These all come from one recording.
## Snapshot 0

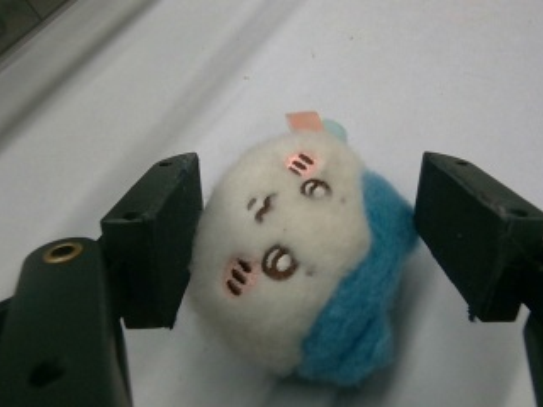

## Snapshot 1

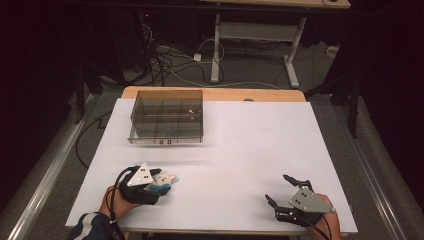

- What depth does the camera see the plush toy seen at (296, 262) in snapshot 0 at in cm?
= 8.7
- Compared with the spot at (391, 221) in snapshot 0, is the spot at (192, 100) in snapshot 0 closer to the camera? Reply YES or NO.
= NO
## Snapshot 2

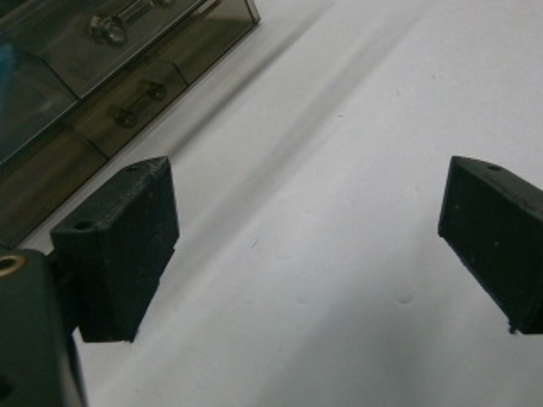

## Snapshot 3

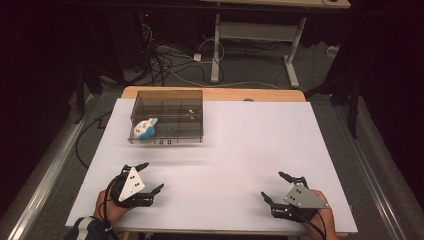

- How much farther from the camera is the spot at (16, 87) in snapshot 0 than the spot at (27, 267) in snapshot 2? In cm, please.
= 10.5
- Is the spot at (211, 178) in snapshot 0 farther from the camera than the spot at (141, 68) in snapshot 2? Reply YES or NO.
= NO
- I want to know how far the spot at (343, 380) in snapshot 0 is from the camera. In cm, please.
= 8.3
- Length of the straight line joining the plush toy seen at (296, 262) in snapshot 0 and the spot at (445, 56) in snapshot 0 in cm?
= 11.6
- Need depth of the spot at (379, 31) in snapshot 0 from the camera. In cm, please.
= 16.0
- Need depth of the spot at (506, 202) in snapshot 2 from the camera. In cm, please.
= 7.9
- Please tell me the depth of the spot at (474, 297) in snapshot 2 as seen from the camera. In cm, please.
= 11.5
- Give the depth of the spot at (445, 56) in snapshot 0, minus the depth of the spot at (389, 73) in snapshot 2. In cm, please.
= -4.6
